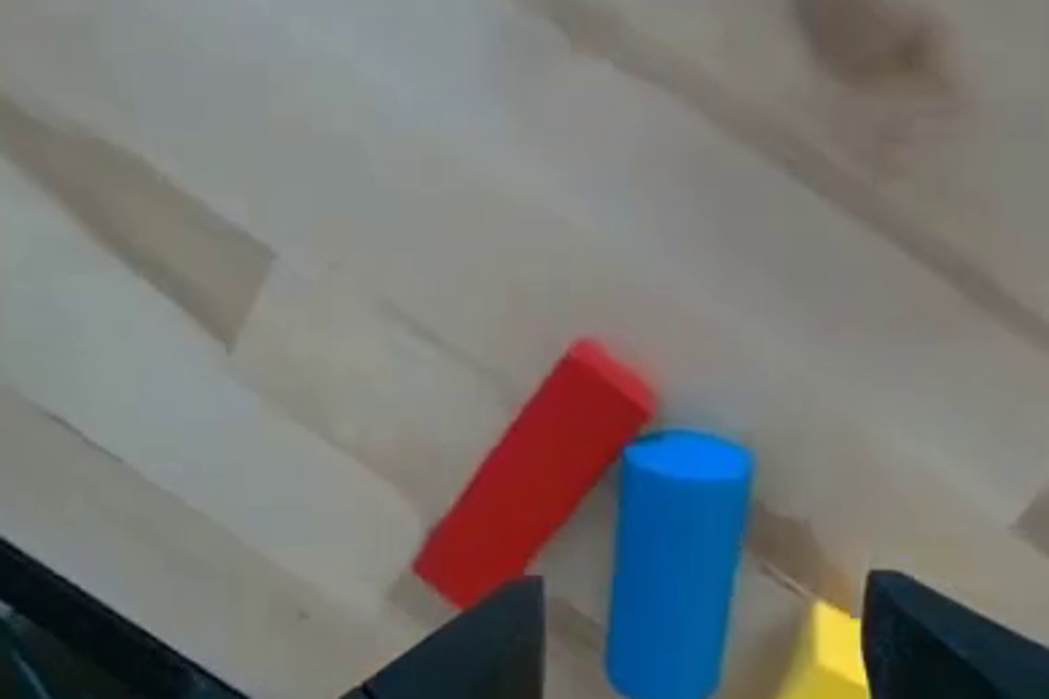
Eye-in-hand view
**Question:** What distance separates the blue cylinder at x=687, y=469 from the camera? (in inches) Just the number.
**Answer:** 7.7

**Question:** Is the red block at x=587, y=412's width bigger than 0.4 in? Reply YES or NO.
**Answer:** YES

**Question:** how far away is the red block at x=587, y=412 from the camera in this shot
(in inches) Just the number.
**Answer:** 8.1

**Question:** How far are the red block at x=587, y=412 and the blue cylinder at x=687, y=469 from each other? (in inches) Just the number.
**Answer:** 1.1

